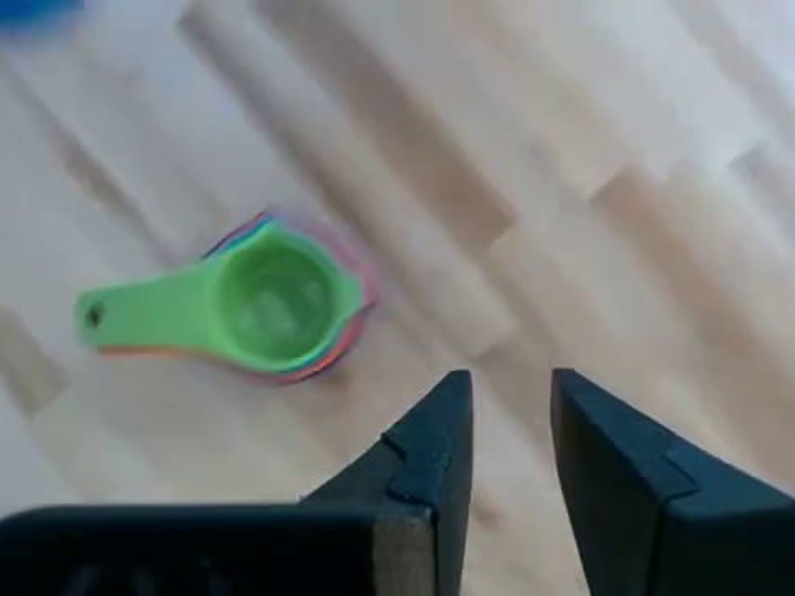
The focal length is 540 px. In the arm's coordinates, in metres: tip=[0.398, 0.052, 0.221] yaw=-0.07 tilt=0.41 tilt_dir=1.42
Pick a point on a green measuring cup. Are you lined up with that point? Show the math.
Green measuring cup: at (254, 307)
Going straight down, the gripper lands at: (470, 346)
Error right in the image ≈ -0.116 m
Error up in the image ≈ 0.023 m
Image right, in the arm's axes = (cos(yaw), sin(yaw)) = (cos(-0.07), sin(-0.07)) = (0.998, -0.070)
Image up, in the arm's axes = (-sin(yaw), cos(yaw)) = (0.070, 0.998)
Move = error right × image right + error up × image up = -0.116 × (0.998, -0.070) + 0.023 × (0.070, 0.998) = (-0.114, 0.031) m
New position = tip + move = (0.398, 0.052) + (-0.114, 0.031) = (0.284, 0.083) m
Distance to move = √((-0.114)² + 0.031²) = 0.118 m
Lined up (within 0.02 m)? 0.118 ≥ 0.02, so no
